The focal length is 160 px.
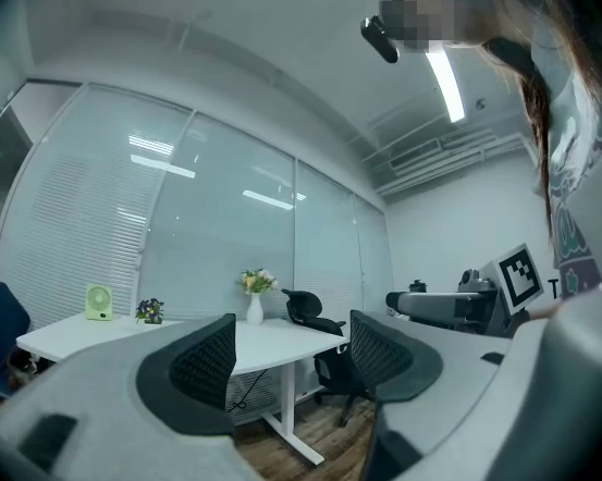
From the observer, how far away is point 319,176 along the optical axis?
6.015ft

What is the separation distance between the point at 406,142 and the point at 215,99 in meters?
2.973

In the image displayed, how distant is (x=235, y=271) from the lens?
1.037 meters

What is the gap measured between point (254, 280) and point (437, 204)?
9.975ft

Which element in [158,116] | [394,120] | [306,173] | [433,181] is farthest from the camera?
[433,181]

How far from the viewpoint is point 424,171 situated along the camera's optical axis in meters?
2.184

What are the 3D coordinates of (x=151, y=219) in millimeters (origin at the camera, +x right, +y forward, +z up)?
(-862, 744, 116)

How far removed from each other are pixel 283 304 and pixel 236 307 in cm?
36.8

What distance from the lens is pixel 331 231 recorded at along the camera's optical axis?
175.6 cm

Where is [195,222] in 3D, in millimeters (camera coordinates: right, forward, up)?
(-664, 919, 110)

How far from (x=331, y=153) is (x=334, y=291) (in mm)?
1783

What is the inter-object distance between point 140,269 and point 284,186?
4.122 ft

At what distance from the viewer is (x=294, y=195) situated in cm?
151.4

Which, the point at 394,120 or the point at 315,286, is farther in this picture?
the point at 394,120

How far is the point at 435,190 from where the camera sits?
235.7 centimetres

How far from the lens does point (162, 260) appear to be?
0.758 metres

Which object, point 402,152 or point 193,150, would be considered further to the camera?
point 402,152

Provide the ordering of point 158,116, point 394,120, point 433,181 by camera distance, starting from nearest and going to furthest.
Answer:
point 158,116
point 394,120
point 433,181

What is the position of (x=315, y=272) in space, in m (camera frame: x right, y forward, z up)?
(0.130, 1.484, -0.293)

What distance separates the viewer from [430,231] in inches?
92.33

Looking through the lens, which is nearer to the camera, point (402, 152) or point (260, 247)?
point (260, 247)

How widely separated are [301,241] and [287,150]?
3.118ft

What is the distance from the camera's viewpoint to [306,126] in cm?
188.4
